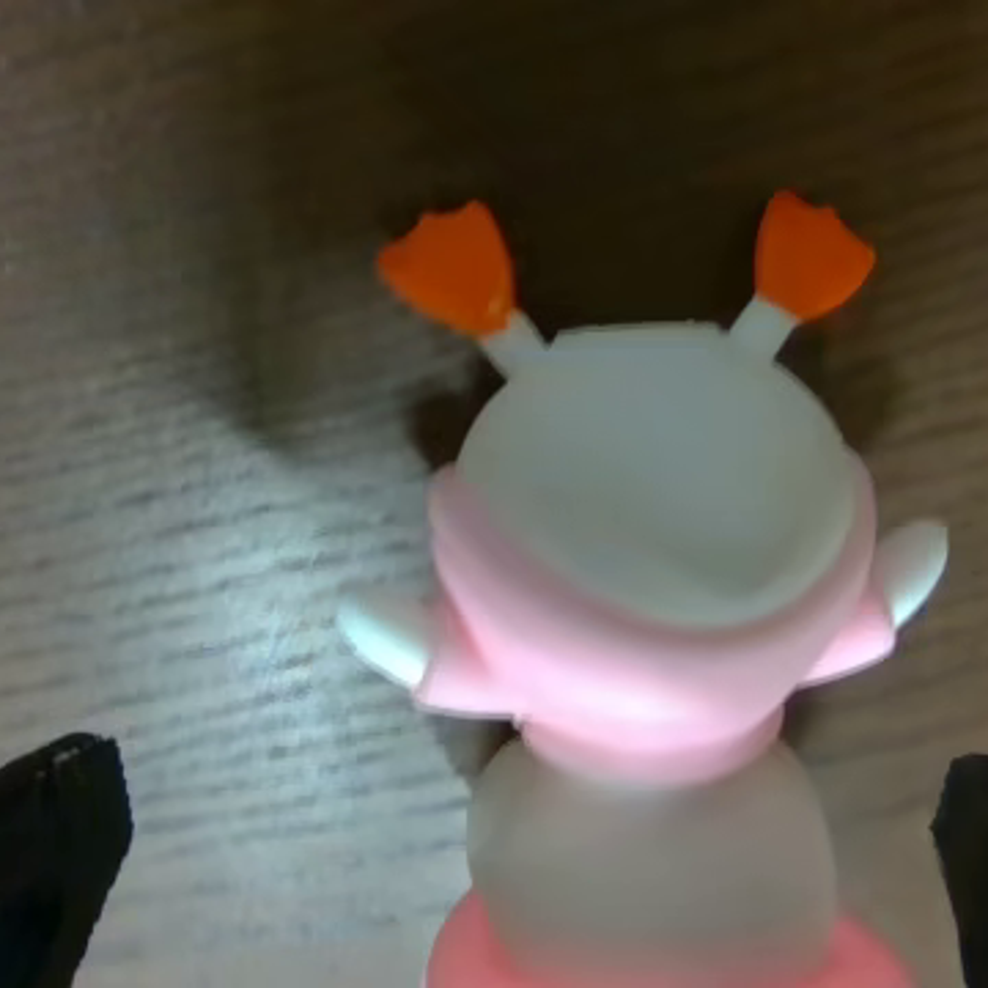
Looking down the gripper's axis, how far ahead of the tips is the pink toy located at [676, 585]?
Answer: 8 millimeters.
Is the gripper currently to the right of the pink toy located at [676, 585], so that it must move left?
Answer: Nope.
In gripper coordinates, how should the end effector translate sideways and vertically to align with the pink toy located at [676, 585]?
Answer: Right by 16 millimeters, then up by 24 millimeters.
